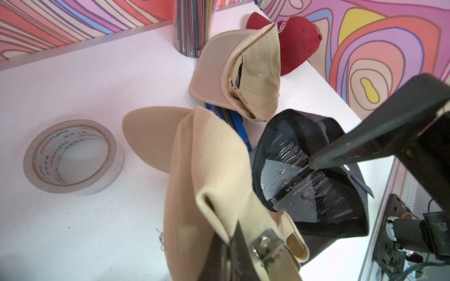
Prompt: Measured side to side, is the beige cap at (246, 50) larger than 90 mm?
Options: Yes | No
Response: Yes

